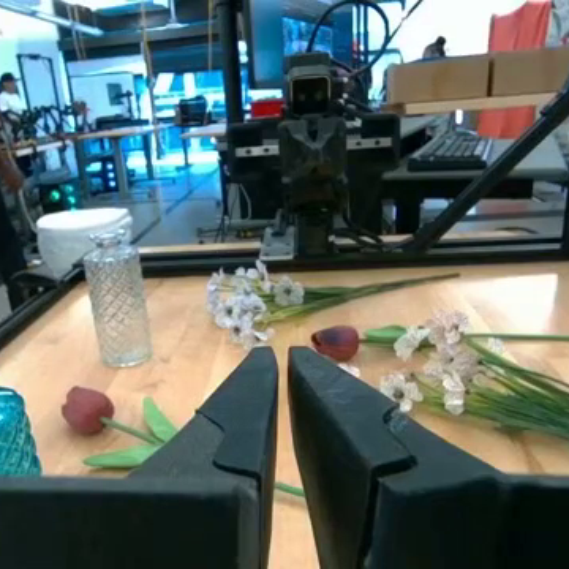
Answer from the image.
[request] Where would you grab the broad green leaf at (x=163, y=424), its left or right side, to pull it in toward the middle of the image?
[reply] right
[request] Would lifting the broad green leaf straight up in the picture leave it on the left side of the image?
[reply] yes
